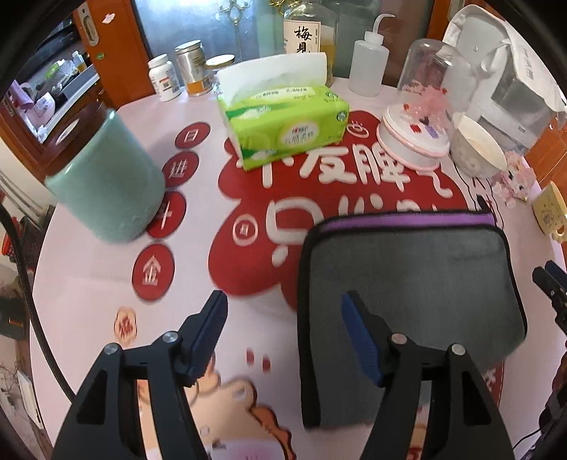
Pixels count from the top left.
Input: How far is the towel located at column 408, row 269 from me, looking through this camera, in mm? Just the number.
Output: 180
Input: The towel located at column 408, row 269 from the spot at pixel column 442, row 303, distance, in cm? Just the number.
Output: 5.4
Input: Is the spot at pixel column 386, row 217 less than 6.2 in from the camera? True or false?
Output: false
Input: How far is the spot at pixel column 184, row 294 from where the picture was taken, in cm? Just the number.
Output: 18.7
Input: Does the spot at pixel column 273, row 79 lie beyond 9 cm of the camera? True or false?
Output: true
